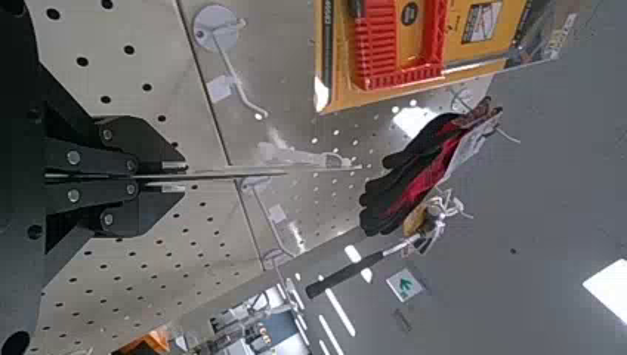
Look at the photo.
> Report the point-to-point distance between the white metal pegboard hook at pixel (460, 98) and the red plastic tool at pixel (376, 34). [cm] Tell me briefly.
Roughly 31.4 centimetres.
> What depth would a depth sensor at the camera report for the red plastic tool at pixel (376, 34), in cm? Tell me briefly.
The red plastic tool at pixel (376, 34) sits about 19.9 centimetres away.
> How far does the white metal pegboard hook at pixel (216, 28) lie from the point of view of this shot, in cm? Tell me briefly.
The white metal pegboard hook at pixel (216, 28) sits about 23.2 centimetres away.
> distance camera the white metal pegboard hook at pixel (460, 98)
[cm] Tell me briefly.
46.1 centimetres or so.
